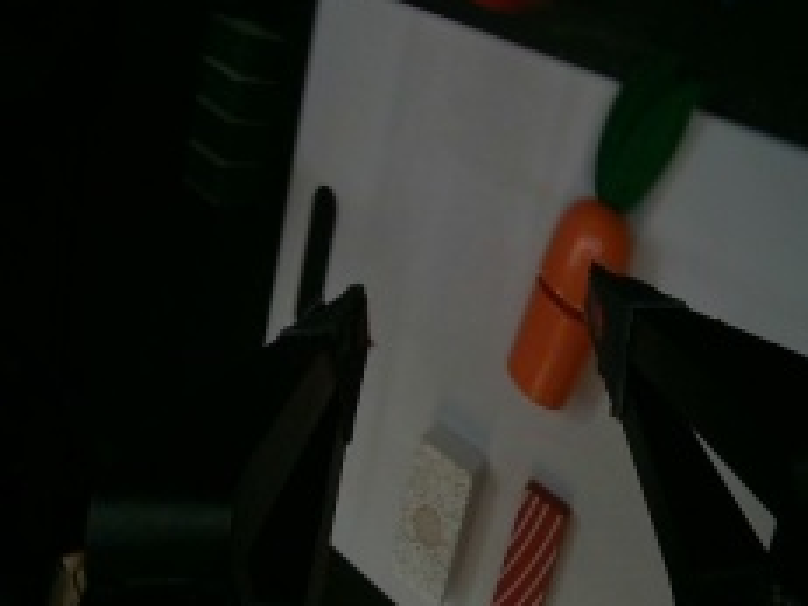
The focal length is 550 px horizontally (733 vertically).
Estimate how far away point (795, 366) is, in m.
0.090
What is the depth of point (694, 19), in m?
0.259
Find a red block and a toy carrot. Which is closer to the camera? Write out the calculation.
Red block: pixel (529, 569), depth ≈ 29.9 cm
Toy carrot: pixel (561, 303), depth ≈ 25.9 cm
Compare the depths: 25.9 < 29.9
Answer: toy carrot
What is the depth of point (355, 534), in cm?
37.2
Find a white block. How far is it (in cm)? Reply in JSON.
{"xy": [438, 492], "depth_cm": 31.2}
